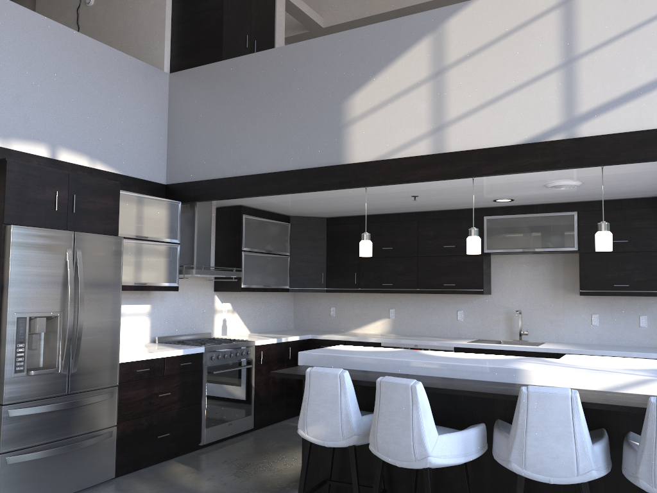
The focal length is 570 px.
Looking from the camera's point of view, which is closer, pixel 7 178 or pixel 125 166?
pixel 7 178

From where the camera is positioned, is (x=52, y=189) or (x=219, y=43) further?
(x=219, y=43)

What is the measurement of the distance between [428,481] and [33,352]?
2613 mm

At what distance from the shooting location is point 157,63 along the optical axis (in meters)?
5.63

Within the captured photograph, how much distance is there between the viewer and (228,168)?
5136mm

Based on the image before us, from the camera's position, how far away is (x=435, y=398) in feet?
11.4

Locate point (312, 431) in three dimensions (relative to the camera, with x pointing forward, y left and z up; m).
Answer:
(3.25, 0.09, -1.00)

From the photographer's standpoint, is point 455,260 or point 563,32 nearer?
point 563,32

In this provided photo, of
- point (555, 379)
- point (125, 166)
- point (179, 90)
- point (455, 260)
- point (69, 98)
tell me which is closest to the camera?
point (555, 379)

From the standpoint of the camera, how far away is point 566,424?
2.62 m

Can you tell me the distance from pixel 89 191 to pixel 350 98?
6.90 feet

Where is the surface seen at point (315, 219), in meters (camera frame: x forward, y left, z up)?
(6.87, 0.15, 0.43)

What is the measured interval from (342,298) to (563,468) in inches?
182

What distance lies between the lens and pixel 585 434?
8.58 ft

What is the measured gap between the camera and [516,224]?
5.80 metres

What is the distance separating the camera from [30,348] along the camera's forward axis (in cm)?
365

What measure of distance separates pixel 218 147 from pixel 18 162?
191cm

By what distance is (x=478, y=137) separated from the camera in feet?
13.2

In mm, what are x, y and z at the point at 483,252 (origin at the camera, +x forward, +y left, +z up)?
(5955, -1622, 28)

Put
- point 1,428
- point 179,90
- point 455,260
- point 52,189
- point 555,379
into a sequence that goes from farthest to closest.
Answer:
1. point 455,260
2. point 179,90
3. point 52,189
4. point 1,428
5. point 555,379

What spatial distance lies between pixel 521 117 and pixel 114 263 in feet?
10.0

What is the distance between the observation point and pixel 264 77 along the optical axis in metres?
5.00

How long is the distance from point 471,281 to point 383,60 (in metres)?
2.61
